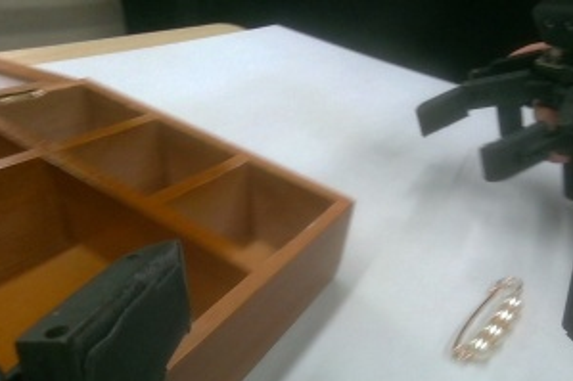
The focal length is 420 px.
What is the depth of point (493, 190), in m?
0.35
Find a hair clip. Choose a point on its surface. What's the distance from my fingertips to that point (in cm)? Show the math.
Where the fingertips would meet: at (370, 257), depth ≈ 11.4 cm
Hair clip: at (487, 318), depth ≈ 23.0 cm
Ahead = object depth − fingertip depth = 23.0 − 11.4 = 11.6 cm
Right of the fingertips ≈ 7.5 cm
Down from the fingertips ≈ 4.2 cm
Total distance = √(ahead² + right² + down²) = √(11.6² + 7.5² + 4.2²) = 14.4 cm
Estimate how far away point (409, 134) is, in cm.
40.6
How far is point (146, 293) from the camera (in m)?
0.07
